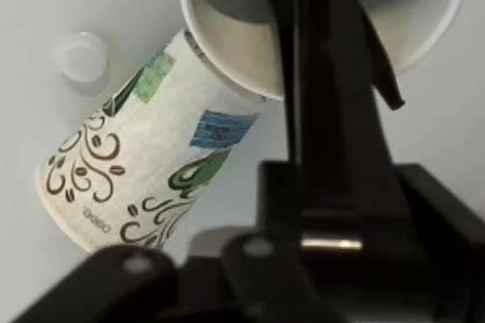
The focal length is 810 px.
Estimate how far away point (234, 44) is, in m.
0.27
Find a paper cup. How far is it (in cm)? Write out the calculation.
Pixel: (125, 174)
Opposite edges: (104, 105), (196, 197)
Apparent size = √((196 − 104)² + (197 − 105)²) = 130 px
Real size ≈ 6.9 cm
Distance = focal length × real size ÷ apparent size = 810 × 6.9 ÷ 130 = 43.0 cm
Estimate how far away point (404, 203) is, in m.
0.15
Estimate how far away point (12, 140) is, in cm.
49.0
